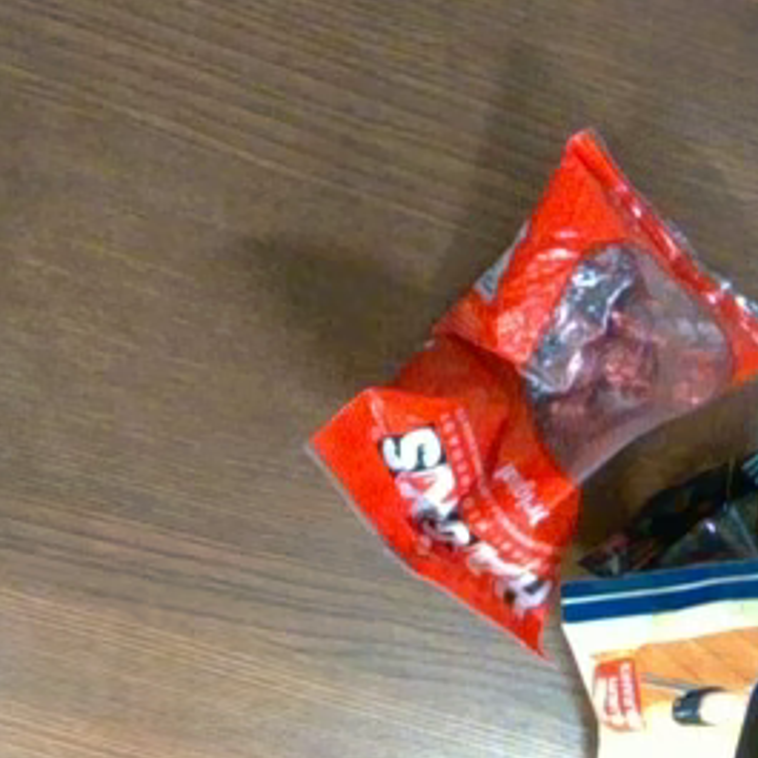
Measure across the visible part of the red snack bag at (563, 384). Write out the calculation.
Real span ≈ 14.0 cm
Edge pixels: (407, 565), (684, 245)
Span in pixels = √((684 - 407)² + (565 - 245)²) = 423 px
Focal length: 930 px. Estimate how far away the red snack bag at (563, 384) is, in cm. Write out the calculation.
Depth = focal length × real span / span in pixels = 930 × 14.0 / 423 = 30.8 cm
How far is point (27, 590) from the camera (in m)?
0.353
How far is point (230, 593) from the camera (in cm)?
35.4
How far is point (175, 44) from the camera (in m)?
0.324
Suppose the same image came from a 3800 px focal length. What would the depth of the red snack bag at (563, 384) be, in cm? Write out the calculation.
Depth = focal length × real span / span in pixels = 3800 × 14.0 / 423 = 125.8 cm
